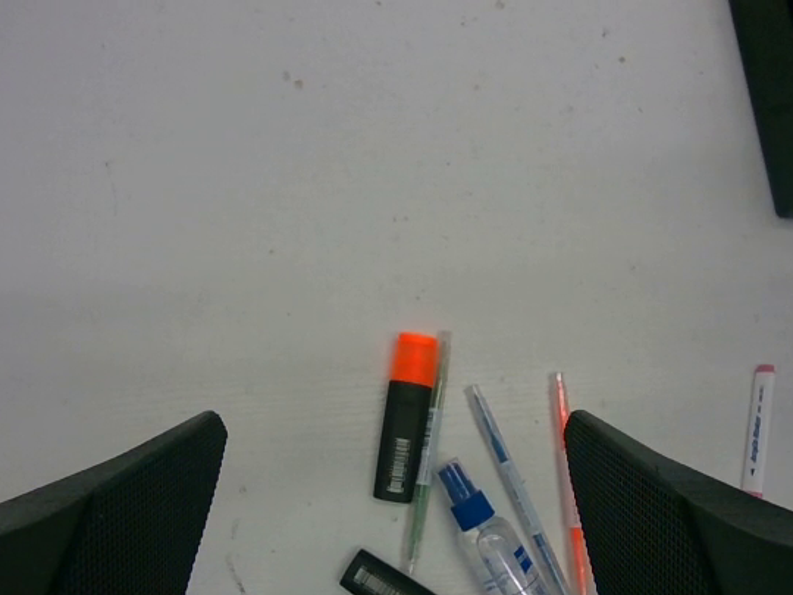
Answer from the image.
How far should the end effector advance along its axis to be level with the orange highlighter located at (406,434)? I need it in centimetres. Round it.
11

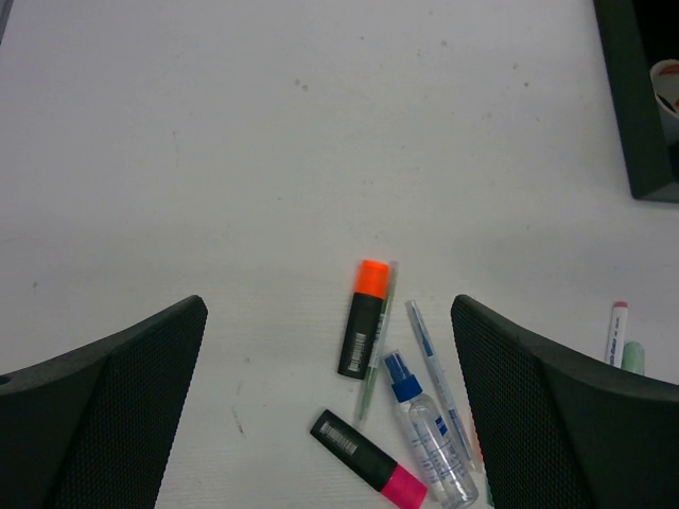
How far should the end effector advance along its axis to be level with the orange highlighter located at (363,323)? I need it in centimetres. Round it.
11

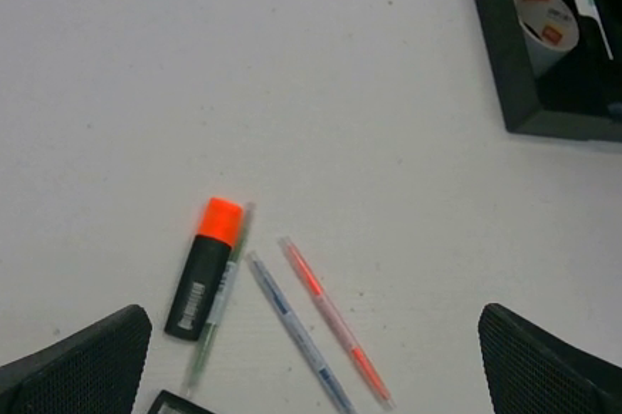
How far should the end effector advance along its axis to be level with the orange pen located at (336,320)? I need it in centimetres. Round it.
16

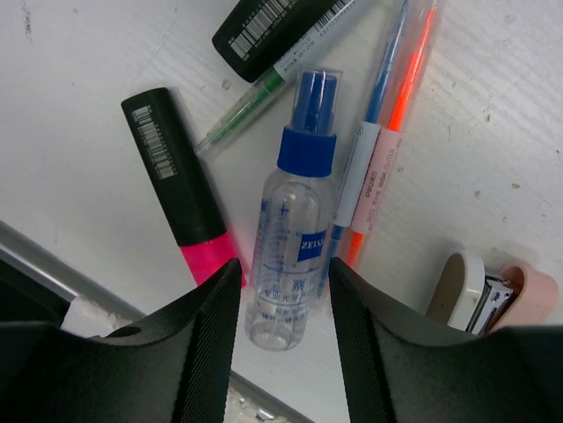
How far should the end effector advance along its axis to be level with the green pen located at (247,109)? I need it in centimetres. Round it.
5

